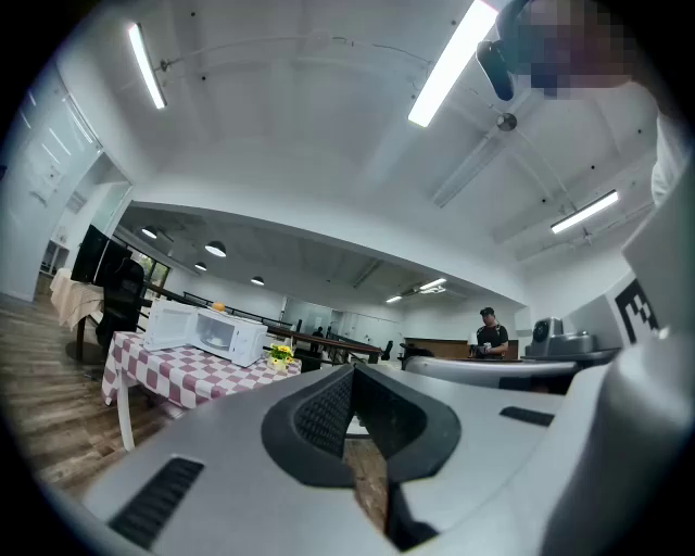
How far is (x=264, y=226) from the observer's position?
6.170 ft

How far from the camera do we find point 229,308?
195.17 inches

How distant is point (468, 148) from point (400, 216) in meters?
1.377

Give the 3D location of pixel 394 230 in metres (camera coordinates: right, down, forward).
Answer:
(0.616, -0.691, 2.126)

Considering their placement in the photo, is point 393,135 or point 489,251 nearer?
point 393,135

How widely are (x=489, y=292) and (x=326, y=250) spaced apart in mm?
3800

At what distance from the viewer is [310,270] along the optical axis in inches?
215.64

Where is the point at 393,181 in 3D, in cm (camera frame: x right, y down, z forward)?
(71.2, -160.5, 234.7)

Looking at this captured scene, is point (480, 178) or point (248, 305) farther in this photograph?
point (248, 305)

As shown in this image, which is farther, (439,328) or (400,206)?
(439,328)

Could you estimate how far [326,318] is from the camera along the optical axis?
5.821 metres

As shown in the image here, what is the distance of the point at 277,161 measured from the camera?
207.1 cm

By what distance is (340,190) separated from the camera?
212.7cm

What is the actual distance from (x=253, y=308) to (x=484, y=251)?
668.3 cm

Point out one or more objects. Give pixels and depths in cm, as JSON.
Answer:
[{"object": "microwave", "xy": [206, 332], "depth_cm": 92.4}]

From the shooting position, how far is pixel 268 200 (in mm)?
1868

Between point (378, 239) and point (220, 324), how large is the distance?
186.7cm

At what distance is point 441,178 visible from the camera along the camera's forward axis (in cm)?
206.8
